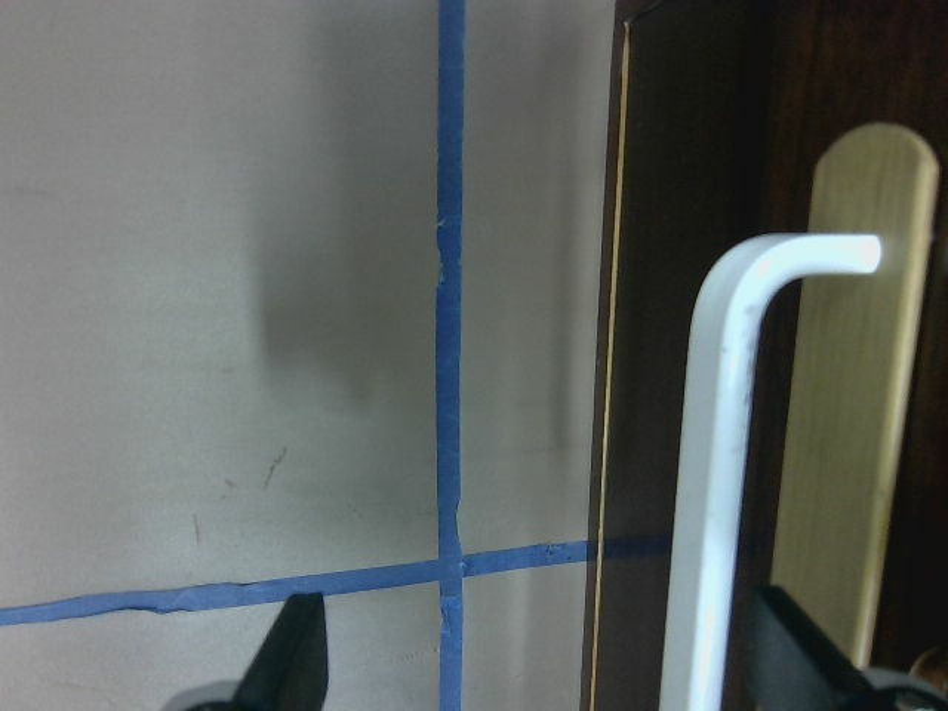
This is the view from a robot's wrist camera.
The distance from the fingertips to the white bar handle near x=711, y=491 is 5.0 cm.
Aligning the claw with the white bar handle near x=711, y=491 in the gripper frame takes 4.3 cm right and 2.6 cm up.
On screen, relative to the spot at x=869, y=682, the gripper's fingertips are higher.
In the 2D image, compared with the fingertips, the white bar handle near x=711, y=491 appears higher.
